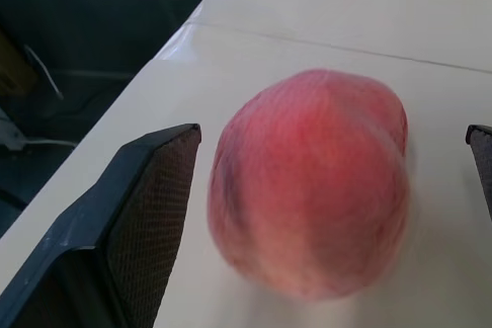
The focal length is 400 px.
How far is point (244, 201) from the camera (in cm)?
9.9
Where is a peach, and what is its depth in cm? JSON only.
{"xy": [309, 191], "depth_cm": 9.4}
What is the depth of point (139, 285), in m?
0.068
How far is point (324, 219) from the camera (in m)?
0.095
